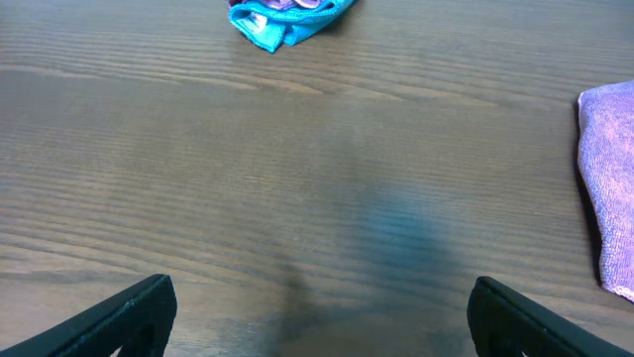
Q: Work out where to send the fingers, relative to themselves, to reach the purple terry cloth @ [606, 102]. In centimetres, please.
A: 23.9 cm to the right, 1.3 cm up, 19.5 cm forward
